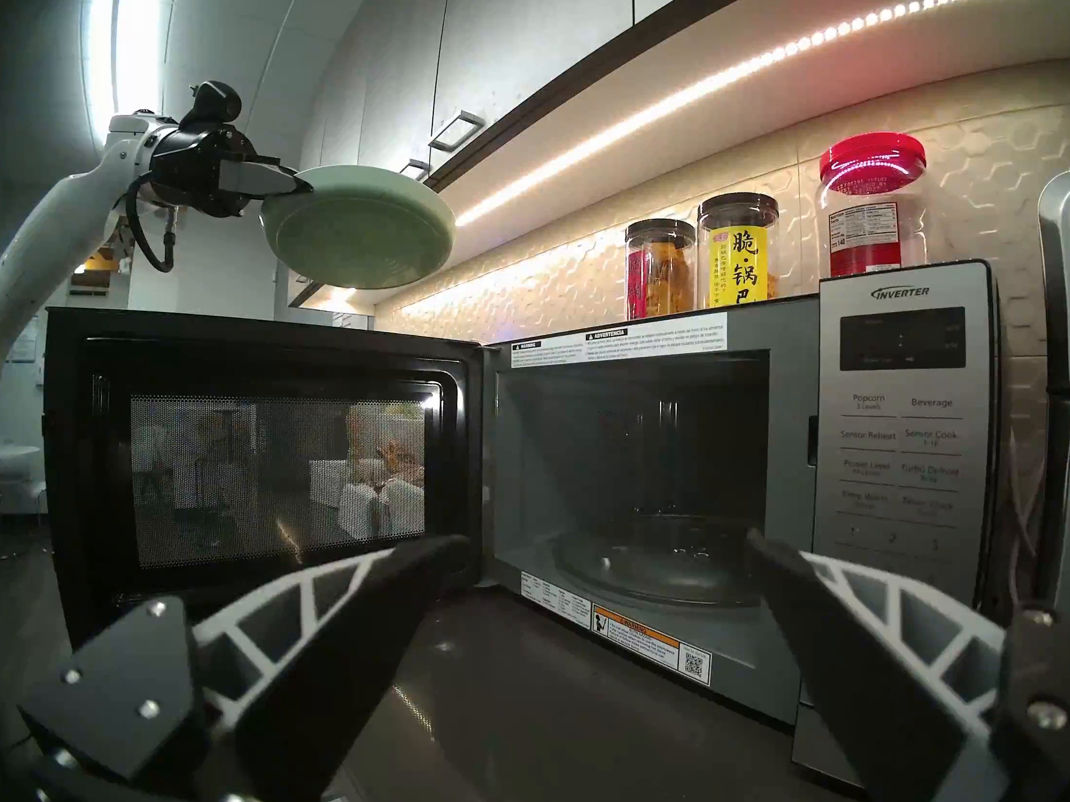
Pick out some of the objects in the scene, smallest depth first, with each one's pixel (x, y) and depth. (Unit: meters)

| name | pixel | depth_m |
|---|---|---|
| red lid plastic jar | [873, 194] | 0.452 |
| black lid plastic jar | [737, 236] | 0.510 |
| glass turntable plate | [667, 558] | 0.539 |
| black lid plastic jar | [661, 276] | 0.601 |
| black microwave | [613, 480] | 0.723 |
| gray cabinet | [342, 97] | 1.244 |
| gray cabinet | [310, 156] | 1.508 |

